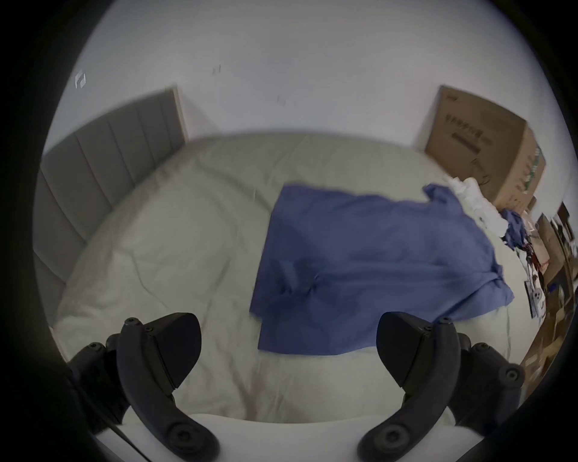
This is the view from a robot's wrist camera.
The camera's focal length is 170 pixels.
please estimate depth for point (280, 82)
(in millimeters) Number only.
631
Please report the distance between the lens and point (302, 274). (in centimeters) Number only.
26.1
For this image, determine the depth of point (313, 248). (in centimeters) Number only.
29.5
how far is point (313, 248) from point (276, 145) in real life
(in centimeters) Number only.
54.7
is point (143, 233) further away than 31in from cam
no
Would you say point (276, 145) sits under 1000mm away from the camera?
yes
